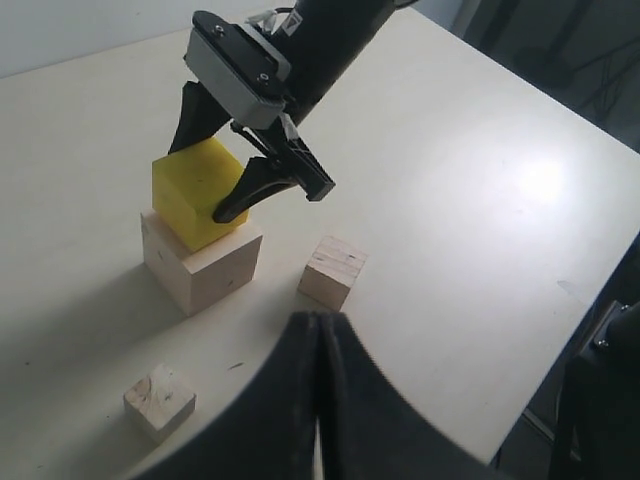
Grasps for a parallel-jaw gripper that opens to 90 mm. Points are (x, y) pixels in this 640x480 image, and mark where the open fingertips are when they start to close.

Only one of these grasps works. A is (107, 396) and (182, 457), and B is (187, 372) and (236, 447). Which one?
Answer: A

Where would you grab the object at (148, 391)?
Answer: [[126, 463], [196, 366]]

